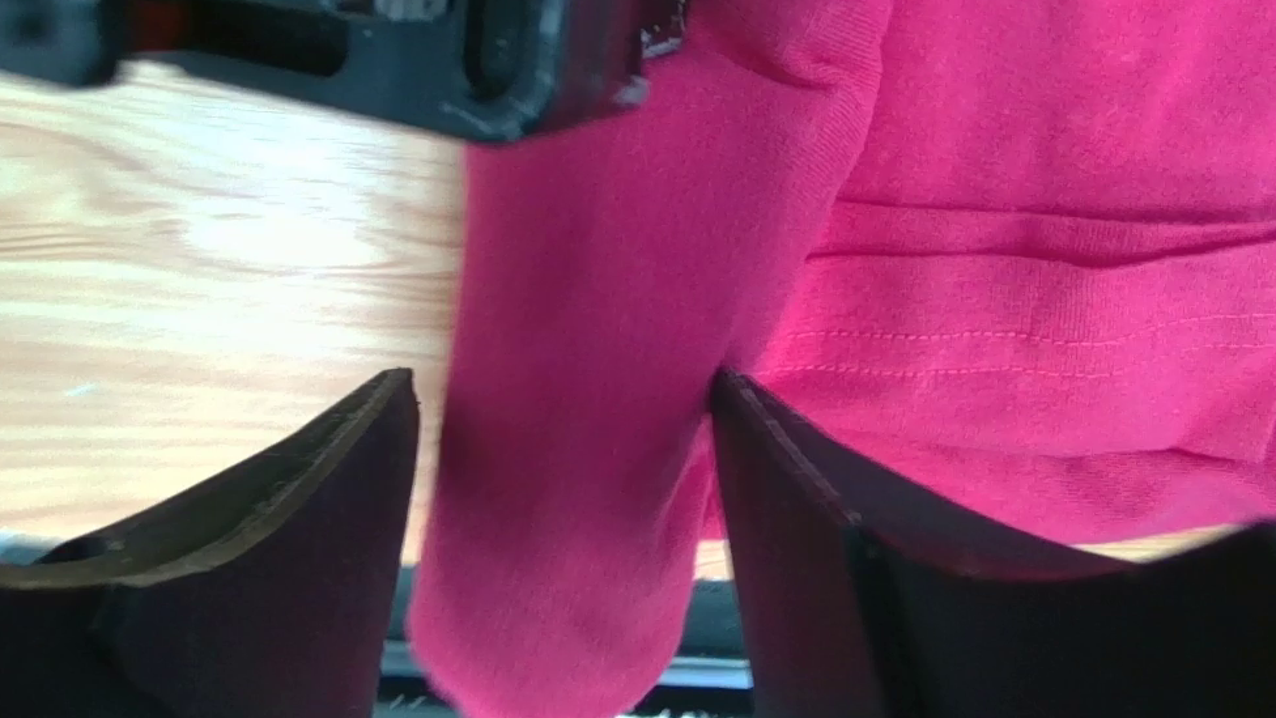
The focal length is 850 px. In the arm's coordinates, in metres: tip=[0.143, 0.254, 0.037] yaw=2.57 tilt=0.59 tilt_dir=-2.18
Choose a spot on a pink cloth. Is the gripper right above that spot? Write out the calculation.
Pink cloth: at (999, 192)
Going straight down, the gripper lands at: (563, 396)
Offset right in the picture: about 0.086 m
Offset up in the picture: about 0.031 m
Picture right, in the arm's axes = (cos(yaw), sin(yaw)) = (cos(2.57), sin(2.57)) = (-0.841, 0.541)
Picture up, in the arm's axes = (-sin(yaw), cos(yaw)) = (-0.541, -0.841)
Move = offset right * picture right + offset up * picture up = 0.086 * (-0.841, 0.541) + 0.031 * (-0.541, -0.841) = (-0.089, 0.020) m
Target = tip + move = (0.143, 0.254) + (-0.089, 0.020) = (0.054, 0.274) m
Distance to move = sqrt((-0.089)^2 + 0.020^2) = 0.091 m
Lined up (within 0.02 m)? 0.091 >= 0.02, so no
